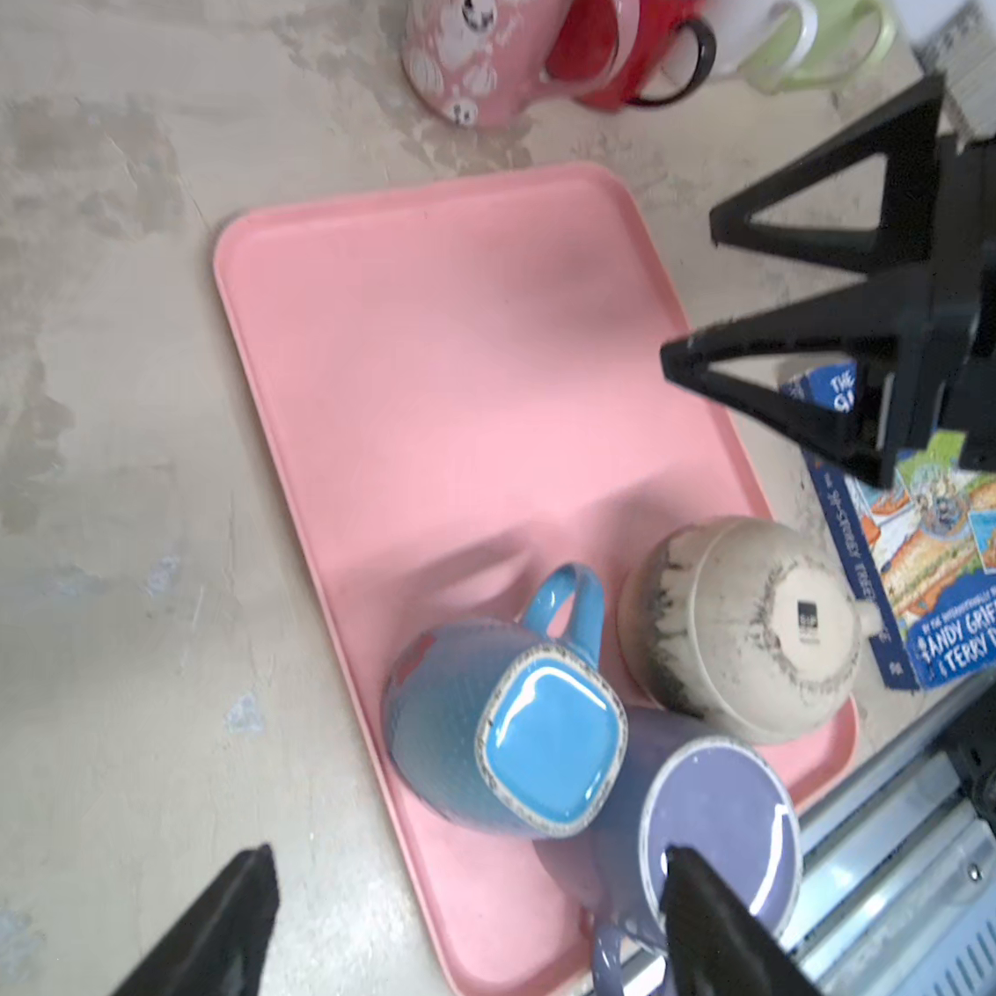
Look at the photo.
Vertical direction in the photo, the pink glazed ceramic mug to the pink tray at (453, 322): down.
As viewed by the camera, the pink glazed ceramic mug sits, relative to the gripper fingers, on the right.
